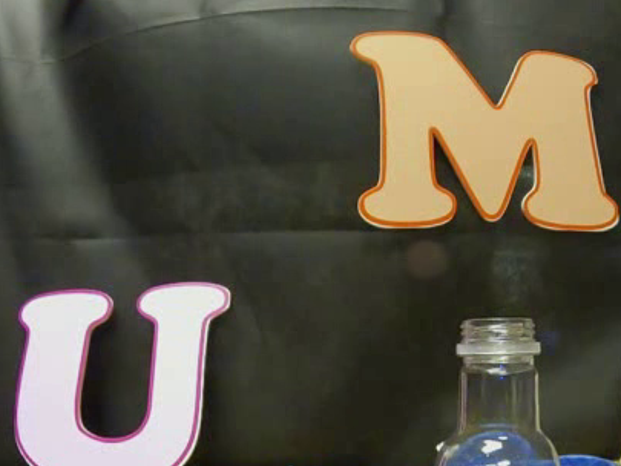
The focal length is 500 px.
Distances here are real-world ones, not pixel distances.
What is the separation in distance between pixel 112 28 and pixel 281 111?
33.9cm

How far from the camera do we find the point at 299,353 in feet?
1.838

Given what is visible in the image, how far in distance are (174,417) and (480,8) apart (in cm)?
79.2

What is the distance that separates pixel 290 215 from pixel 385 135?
6.50 inches

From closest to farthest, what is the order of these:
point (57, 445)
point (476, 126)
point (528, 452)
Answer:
point (528, 452), point (57, 445), point (476, 126)

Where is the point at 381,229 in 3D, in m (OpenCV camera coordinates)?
(0.084, -0.007, 0.588)

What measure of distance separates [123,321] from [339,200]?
313 mm

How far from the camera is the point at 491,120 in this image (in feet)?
2.017

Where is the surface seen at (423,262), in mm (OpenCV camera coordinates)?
(135, 38, 579)

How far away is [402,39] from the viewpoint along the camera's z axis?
25.73 inches

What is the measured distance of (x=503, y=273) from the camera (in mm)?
572

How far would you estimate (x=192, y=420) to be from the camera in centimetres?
49.5

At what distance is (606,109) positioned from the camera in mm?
614

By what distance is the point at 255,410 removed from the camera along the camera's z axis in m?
0.547

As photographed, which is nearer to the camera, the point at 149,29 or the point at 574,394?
the point at 574,394

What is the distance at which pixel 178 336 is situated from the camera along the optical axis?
556 mm

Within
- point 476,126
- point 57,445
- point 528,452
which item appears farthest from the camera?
point 476,126

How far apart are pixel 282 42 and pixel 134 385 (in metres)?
0.551

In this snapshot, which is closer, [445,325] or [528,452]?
[528,452]

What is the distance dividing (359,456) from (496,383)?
0.430m

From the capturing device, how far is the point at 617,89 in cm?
62.3

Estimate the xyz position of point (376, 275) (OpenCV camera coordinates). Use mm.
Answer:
(78, 56, 577)

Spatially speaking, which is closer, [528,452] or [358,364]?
[528,452]
